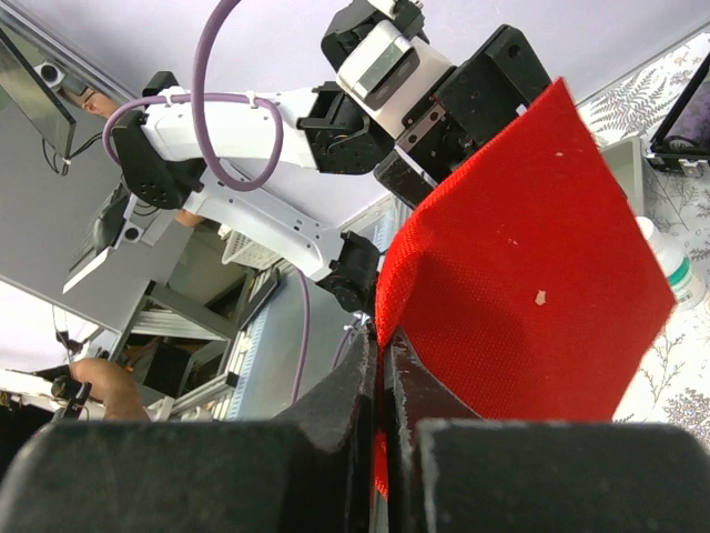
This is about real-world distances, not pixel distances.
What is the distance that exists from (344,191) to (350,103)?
550 mm

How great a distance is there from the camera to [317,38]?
0.729m

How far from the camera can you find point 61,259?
2.250m

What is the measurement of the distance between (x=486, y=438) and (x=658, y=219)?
21.38 inches

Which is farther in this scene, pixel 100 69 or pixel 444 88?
pixel 100 69

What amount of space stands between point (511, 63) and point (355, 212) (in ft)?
2.419

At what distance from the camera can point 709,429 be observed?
348mm

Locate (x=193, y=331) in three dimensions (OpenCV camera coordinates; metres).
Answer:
(-0.911, 0.369, 2.778)

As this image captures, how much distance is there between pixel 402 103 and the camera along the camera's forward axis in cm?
31.1

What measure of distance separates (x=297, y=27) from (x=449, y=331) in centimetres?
69.4

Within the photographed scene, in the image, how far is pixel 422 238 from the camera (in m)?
0.143

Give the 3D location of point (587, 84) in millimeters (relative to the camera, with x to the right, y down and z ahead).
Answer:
(348, -271, 695)

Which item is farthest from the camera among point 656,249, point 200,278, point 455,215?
point 200,278

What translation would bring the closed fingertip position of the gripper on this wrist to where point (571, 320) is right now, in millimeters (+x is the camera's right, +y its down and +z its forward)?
(74, 0, 28)

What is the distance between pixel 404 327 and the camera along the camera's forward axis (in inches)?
5.59

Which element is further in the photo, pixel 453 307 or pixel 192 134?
pixel 192 134

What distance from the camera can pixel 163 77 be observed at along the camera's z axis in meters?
0.512

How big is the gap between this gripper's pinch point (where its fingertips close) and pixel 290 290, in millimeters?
944

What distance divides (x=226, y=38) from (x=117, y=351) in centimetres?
193.4

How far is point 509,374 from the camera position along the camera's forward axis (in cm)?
16.2

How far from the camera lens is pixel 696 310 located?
1.316 feet

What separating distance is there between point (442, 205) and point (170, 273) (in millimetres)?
2690

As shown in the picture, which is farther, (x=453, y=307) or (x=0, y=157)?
(x=0, y=157)

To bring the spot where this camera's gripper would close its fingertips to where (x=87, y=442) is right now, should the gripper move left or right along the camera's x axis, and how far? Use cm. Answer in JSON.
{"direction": "left", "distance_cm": 2.7}

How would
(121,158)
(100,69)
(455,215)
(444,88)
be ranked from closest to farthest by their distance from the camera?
(455,215) < (444,88) < (121,158) < (100,69)

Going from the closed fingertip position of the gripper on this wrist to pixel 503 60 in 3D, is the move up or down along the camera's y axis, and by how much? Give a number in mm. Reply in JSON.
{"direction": "up", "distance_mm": 142}

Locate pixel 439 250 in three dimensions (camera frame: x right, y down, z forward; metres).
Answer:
(0.026, -0.005, 0.146)
